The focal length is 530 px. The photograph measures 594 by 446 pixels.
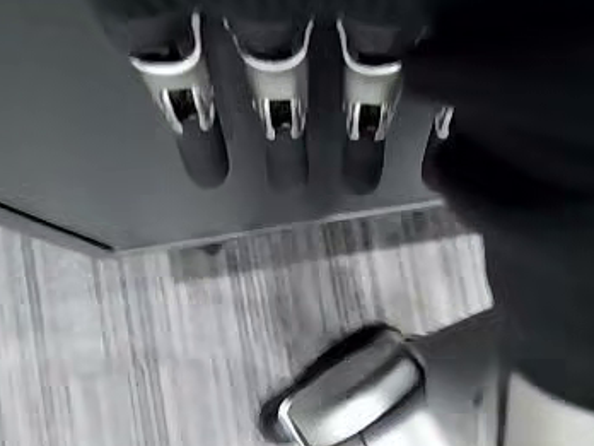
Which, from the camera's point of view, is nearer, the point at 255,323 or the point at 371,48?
the point at 371,48

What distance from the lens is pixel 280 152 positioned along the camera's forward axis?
196 millimetres

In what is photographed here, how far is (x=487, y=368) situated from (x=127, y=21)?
0.162 m

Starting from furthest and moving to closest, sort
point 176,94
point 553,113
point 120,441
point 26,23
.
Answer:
point 120,441
point 176,94
point 26,23
point 553,113

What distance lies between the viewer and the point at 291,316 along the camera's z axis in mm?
618

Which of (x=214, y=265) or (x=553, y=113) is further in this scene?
(x=214, y=265)

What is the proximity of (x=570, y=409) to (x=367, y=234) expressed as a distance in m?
0.549

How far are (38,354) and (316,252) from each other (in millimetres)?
328

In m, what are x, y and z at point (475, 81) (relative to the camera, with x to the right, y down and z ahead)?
(0.023, -0.018, 0.070)

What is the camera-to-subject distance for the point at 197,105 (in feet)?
0.454

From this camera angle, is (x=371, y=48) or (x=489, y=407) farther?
(x=489, y=407)

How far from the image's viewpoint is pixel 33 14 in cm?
9.8

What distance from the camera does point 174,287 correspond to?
62.9 centimetres

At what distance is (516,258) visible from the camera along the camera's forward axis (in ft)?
0.261

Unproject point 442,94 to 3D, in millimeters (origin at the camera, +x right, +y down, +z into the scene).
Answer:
(21, -19, 79)

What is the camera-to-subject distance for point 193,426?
0.605m

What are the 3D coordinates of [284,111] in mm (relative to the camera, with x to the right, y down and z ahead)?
(-3, -30, 154)

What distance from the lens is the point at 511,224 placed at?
0.076 m

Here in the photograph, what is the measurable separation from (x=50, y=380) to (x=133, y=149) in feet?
1.647

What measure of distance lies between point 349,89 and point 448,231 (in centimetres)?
52.4

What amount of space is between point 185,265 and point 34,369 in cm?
19.8

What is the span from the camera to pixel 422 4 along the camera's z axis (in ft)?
0.240

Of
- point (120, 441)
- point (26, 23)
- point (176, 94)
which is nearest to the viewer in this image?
point (26, 23)
